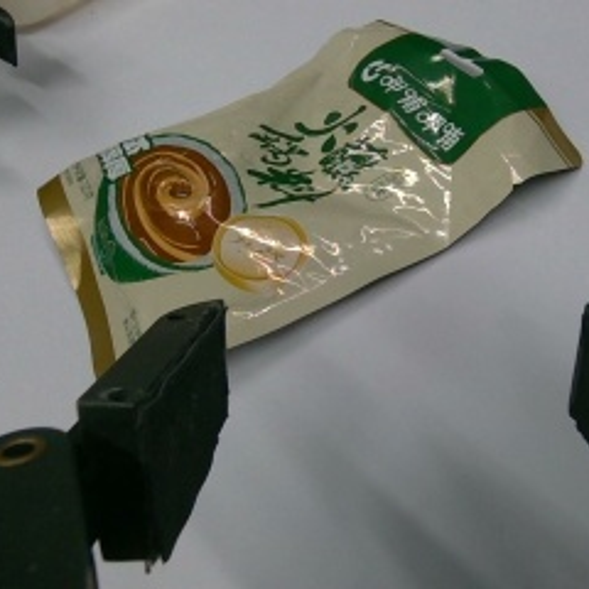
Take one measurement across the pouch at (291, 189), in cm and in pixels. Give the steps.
True span ~ 18.0 cm
Endpoints: (78, 296), (525, 74)
Span in pixels = sqrt((525 - 78)**2 + (296 - 74)**2) = 499 px
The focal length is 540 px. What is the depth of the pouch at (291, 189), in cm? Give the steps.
Depth = focal length * true span / span in pixels = 540 * 18.0 / 499 = 19.5 cm
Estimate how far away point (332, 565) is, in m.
0.124
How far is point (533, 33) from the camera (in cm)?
23.4
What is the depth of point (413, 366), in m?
0.150
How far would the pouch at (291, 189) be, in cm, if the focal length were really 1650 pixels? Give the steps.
Depth = focal length * true span / span in pixels = 1650 * 18.0 / 499 = 59.5 cm
